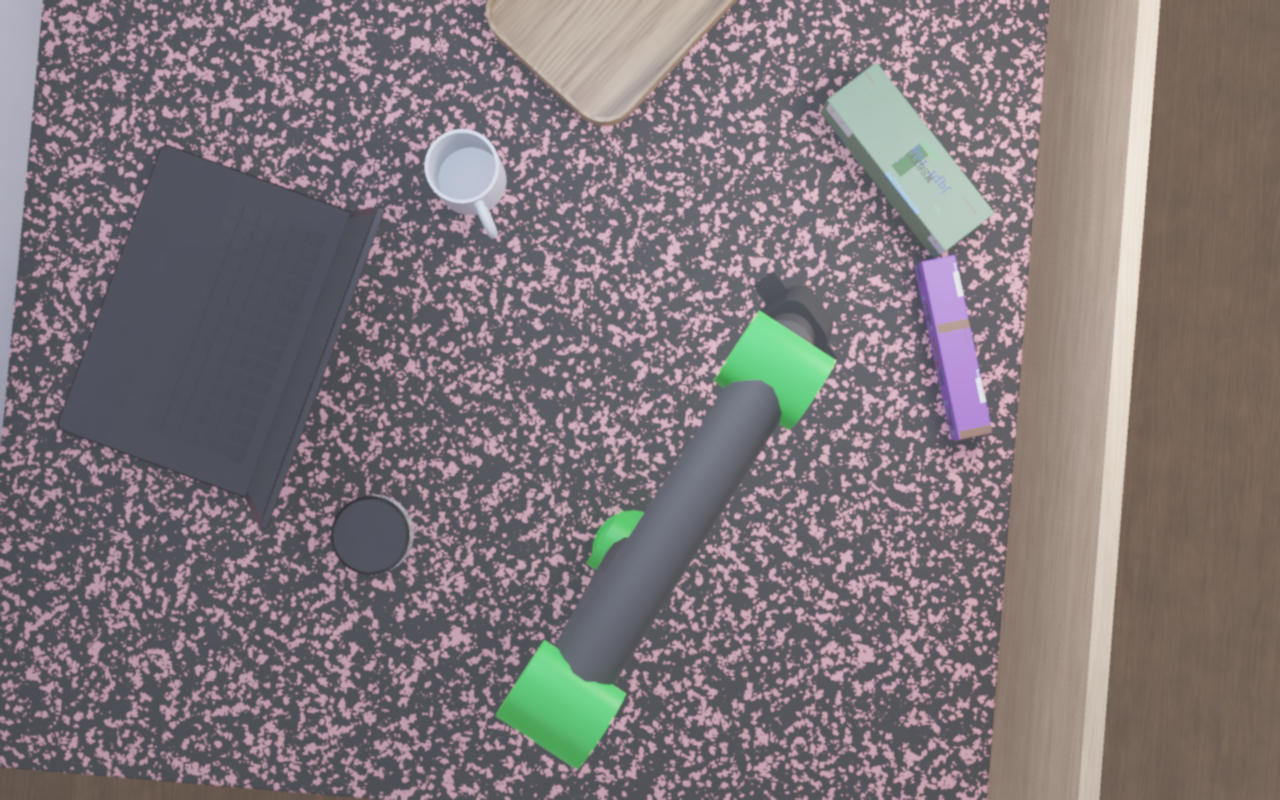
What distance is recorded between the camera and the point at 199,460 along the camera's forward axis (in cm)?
179.7

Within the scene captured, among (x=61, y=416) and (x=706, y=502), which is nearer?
(x=706, y=502)

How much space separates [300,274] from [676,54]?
1.542 feet

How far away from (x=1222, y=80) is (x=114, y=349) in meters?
1.71

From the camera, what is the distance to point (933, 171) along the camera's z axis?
174.4 centimetres

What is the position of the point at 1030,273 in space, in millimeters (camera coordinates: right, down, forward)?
(479, -155, 2044)

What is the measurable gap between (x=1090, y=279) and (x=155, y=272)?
1001mm

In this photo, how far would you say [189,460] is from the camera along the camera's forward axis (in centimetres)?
179.7

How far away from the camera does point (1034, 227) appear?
6.705 ft

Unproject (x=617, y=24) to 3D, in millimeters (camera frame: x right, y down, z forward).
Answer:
(-25, -410, 1818)

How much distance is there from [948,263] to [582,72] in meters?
0.45

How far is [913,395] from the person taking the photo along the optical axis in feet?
5.94

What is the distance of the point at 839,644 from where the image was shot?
1803 millimetres

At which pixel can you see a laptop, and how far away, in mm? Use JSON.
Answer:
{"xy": [219, 326], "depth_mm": 1801}

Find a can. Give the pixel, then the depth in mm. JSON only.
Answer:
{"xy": [372, 534], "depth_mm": 1772}

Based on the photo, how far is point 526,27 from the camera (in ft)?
5.96

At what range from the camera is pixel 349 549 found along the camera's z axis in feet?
5.81

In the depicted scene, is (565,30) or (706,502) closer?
(706,502)
